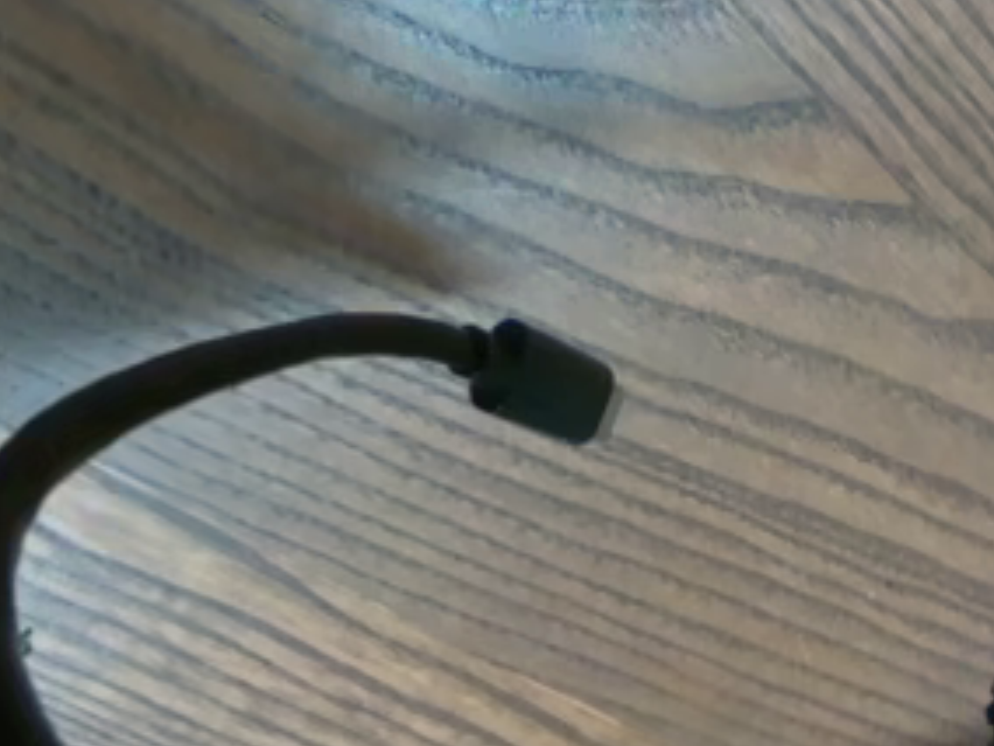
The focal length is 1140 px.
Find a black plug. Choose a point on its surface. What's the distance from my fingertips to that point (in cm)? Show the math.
Where the fingertips would meet: pixel (448, 688), depth ≈ 9.5 cm
Black plug: pixel (544, 383), depth ≈ 20.1 cm
Forward = object depth - fingertip depth = 20.1 - 9.5 = 10.6 cm
Right of the fingertips ≈ 1.6 cm
Down from the fingertips ≈ -1.7 cm
Distance = √(forward² + right² + down²) = √(10.6² + 1.6² + (-1.7)²) = 10.9 cm
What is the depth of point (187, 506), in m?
0.19
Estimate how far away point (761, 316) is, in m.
0.21
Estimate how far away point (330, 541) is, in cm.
20.2
